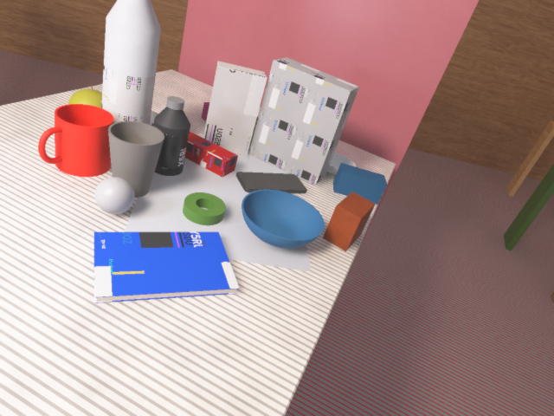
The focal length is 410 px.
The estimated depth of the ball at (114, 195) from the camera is six hundred four millimetres.
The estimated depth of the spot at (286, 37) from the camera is one thousand one hundred seventy-eight millimetres.
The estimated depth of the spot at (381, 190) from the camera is eight hundred ninety-one millimetres.
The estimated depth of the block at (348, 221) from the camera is seven hundred two millimetres.
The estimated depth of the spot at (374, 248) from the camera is two thousand two hundred ninety millimetres.
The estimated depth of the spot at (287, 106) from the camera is eight hundred fifty-eight millimetres.
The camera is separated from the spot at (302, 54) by one thousand one hundred eighty millimetres.
